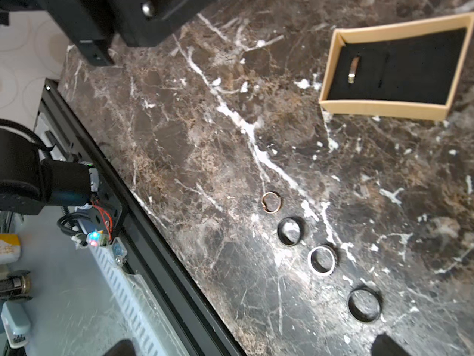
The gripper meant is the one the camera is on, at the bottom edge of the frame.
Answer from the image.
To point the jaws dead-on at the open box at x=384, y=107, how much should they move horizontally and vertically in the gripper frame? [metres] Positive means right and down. [0.084, -0.069]
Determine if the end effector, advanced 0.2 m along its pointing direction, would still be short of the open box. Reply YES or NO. NO
